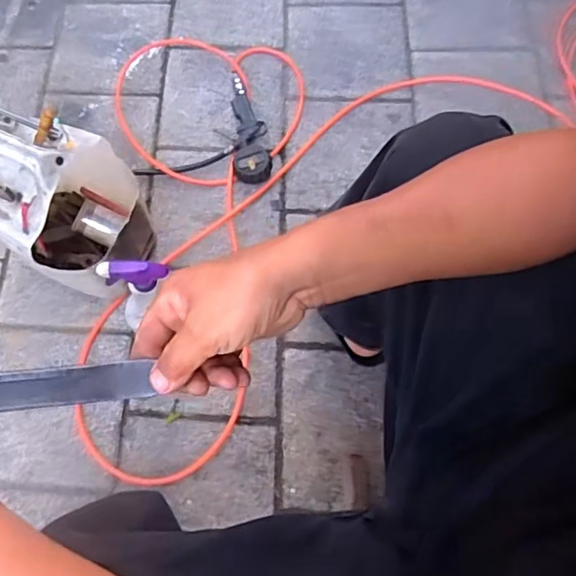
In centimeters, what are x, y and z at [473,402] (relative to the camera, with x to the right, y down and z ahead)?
(14.7, 9.2, 52.3)

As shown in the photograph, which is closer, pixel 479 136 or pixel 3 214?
pixel 479 136

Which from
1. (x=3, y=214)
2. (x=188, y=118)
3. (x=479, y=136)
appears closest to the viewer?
(x=479, y=136)

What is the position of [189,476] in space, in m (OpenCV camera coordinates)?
(-0.161, 0.283, 0.890)

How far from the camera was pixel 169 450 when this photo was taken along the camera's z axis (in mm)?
909

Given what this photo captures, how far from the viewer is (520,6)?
1222 millimetres

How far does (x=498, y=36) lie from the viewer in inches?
47.61

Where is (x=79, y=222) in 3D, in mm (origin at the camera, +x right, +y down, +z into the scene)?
(-362, -114, 923)

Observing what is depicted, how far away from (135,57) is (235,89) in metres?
0.22

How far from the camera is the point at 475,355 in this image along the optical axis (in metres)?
0.54

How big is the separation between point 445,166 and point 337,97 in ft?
2.48

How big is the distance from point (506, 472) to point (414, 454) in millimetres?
149

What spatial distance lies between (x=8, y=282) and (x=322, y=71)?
73.3 cm

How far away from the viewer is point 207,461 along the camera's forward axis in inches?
35.47

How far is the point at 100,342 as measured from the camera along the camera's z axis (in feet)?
3.07

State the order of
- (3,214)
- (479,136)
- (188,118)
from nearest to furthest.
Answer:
(479,136)
(3,214)
(188,118)

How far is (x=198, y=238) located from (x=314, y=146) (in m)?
0.30

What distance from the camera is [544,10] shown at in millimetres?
1220

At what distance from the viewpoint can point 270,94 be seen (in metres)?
1.12

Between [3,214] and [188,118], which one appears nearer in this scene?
[3,214]

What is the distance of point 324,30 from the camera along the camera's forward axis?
116.6cm

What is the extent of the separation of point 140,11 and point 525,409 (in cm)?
108.7
